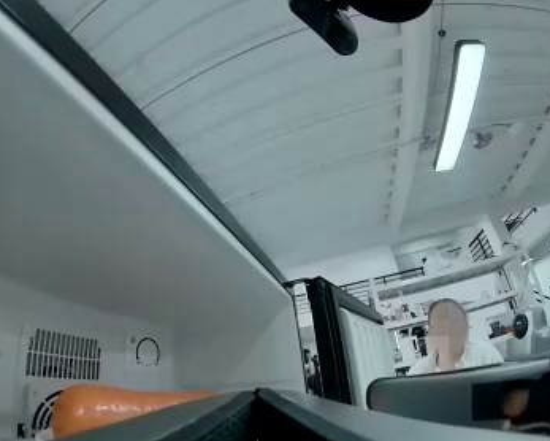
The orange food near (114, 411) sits 10 cm from the camera.
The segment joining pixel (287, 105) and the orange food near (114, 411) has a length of 200 cm.
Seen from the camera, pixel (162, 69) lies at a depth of 142 cm.
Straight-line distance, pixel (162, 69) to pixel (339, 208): 232 cm.
